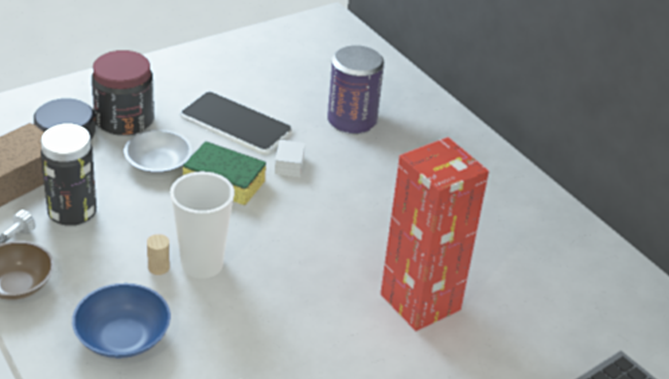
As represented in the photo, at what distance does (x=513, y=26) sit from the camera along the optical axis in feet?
5.065

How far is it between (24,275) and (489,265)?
22.48 inches

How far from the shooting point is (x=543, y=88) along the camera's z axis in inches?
60.32

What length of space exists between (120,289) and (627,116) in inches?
26.40

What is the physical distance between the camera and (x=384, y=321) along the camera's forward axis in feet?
4.261

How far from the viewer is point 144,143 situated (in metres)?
1.507

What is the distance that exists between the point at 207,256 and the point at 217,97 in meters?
0.374

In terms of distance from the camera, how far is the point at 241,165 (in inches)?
57.08

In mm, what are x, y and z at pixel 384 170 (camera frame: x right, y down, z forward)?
(69, -26, 1519)

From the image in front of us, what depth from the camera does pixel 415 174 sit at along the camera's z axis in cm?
118.2

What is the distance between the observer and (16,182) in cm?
140.0

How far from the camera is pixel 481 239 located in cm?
142.4

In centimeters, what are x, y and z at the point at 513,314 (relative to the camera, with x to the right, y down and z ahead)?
(21.2, 14.8, 132.4)

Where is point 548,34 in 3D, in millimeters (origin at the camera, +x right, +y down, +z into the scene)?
(289, -209, 1488)

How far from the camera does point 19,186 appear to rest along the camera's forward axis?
55.40 inches
